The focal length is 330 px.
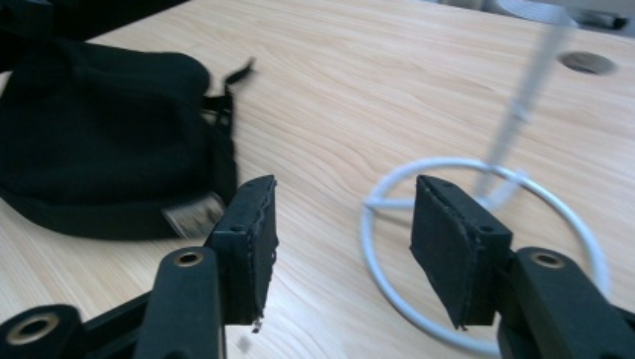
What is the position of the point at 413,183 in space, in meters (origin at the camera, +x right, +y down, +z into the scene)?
(0.069, 0.003, 0.236)

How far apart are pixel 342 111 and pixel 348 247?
0.143 meters

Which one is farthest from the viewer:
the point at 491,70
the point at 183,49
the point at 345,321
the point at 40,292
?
the point at 183,49

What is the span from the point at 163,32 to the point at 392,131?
364 mm

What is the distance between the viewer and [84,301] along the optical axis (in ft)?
0.616

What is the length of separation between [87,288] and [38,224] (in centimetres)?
6.5

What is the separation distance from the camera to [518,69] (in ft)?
1.102

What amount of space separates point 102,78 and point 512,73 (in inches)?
14.03

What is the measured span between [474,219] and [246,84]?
12.18 inches

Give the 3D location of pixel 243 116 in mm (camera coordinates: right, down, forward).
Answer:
(-68, -58, 306)

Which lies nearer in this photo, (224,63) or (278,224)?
(278,224)

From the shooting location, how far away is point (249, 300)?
73 millimetres

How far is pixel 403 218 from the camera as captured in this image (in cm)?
21.6

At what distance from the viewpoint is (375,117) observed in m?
0.292

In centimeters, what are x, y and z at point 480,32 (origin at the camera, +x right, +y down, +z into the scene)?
(19.9, -17.8, 40.0)

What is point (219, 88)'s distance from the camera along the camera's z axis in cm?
34.0

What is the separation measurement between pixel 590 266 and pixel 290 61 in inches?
12.61

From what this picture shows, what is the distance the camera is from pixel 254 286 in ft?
0.238

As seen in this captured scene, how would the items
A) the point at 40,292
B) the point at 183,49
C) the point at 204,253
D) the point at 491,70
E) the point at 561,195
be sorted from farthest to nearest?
1. the point at 183,49
2. the point at 491,70
3. the point at 561,195
4. the point at 40,292
5. the point at 204,253

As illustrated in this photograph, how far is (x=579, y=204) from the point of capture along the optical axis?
0.706ft

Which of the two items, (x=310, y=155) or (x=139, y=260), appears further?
(x=310, y=155)

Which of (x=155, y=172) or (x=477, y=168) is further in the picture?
(x=477, y=168)

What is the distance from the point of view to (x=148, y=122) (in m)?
0.200
